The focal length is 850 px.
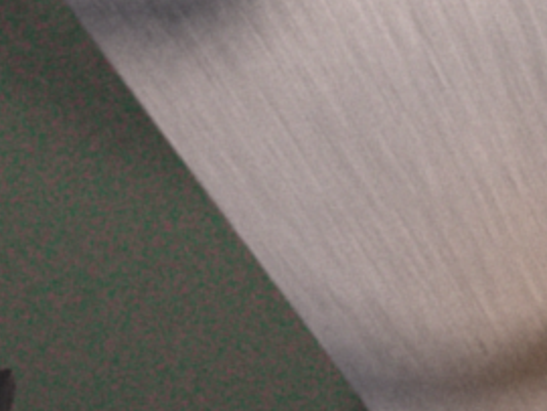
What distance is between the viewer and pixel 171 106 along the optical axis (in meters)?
0.457

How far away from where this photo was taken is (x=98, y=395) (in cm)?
173.5

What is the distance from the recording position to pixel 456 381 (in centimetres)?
60.9

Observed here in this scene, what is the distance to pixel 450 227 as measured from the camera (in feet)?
1.703

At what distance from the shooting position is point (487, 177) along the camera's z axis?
1.626 feet

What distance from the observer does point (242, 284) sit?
5.095 ft

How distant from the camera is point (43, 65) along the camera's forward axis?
125.2 cm

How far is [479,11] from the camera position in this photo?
42.8 cm
